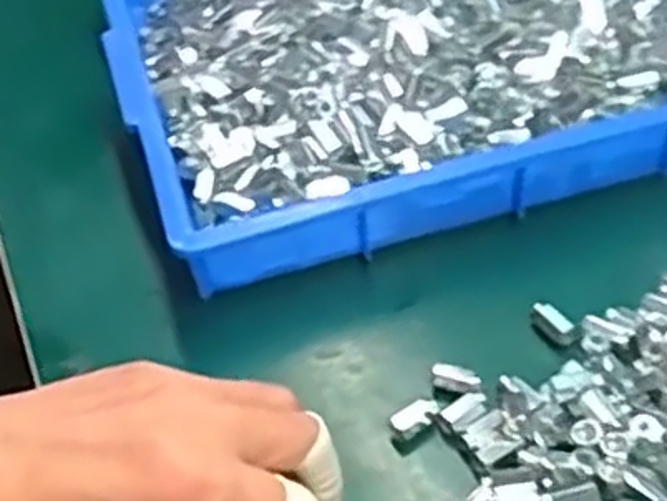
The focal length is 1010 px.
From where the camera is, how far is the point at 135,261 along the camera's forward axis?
509mm

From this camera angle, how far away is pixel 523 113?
53.4 cm

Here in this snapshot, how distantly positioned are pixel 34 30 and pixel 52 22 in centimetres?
1.8

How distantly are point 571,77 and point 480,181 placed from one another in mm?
102

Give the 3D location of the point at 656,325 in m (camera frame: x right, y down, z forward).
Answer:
(0.142, 0.033, 0.444)

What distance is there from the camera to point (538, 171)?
50.0 centimetres

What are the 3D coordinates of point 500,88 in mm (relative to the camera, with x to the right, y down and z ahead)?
(88, -84, 547)

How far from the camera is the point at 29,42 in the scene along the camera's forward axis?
27.41 inches

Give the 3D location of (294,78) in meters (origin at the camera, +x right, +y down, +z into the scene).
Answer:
(-0.021, -0.092, 0.564)

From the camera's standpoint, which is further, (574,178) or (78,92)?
(78,92)

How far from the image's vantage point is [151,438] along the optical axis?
1.084ft

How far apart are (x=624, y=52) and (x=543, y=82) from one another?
0.056 metres

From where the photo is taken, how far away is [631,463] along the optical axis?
0.396 meters

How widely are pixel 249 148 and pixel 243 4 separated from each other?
0.393ft

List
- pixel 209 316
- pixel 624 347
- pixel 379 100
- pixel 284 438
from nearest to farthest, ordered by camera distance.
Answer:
pixel 284 438 → pixel 624 347 → pixel 209 316 → pixel 379 100

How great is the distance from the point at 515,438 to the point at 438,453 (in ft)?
0.112

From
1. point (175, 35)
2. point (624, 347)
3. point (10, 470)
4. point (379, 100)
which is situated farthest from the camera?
point (175, 35)

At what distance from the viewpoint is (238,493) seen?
33.4 cm

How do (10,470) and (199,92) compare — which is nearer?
(10,470)

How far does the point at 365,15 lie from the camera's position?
0.599 meters

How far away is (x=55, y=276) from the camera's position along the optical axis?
519mm

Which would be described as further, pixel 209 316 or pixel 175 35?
pixel 175 35

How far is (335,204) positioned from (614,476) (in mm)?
174
